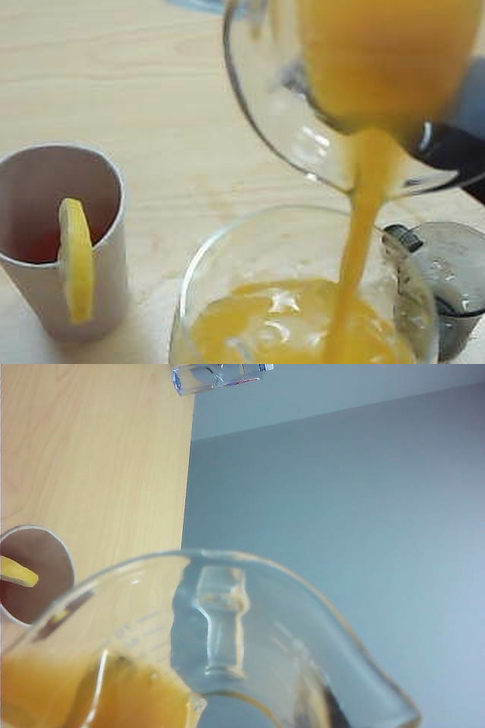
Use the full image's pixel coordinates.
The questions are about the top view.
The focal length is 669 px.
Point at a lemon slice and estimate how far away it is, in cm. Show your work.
Location: (77, 259)
Edge pixels: (74, 198), (80, 322)
Span in pixels = sqrt((80 - 74)^2 + (322 - 198)^2) = 124 px
Actual span ≈ 5.3 cm
Distance = focal length * actual span / span in pixels = 669 * 5.3 / 124 = 28.6 cm
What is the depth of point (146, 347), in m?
0.380
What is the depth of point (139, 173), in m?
0.450
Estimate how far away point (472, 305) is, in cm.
33.1
